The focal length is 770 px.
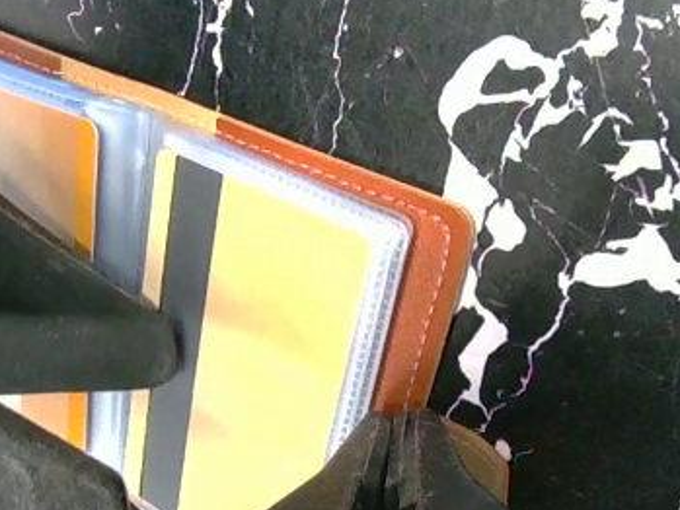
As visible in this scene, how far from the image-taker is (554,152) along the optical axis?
0.127m

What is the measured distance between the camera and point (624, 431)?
0.128 metres

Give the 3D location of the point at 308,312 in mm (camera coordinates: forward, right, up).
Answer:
(150, -6, -11)

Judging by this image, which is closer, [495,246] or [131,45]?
[495,246]

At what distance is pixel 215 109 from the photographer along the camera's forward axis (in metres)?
0.164

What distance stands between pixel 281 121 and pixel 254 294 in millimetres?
34

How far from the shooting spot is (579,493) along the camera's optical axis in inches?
5.29

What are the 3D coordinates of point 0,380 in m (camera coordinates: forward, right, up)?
(0.164, -0.069, -0.026)

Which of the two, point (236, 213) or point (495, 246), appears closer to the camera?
point (495, 246)

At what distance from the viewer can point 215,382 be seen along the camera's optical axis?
166 millimetres

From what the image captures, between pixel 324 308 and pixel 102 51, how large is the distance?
3.07 inches

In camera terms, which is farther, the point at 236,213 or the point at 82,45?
the point at 82,45

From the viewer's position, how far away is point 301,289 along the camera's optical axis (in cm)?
15.0

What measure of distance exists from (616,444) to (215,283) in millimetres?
85

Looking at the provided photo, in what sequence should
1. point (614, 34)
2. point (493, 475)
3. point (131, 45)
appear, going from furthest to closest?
1. point (131, 45)
2. point (493, 475)
3. point (614, 34)

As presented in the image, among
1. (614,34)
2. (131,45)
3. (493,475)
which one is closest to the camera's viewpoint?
(614,34)

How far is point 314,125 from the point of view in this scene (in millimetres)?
151

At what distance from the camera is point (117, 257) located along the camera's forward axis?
0.175 metres

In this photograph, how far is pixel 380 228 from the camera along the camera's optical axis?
139 mm

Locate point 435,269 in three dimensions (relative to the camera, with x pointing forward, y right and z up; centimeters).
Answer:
(13.6, 1.7, -0.3)
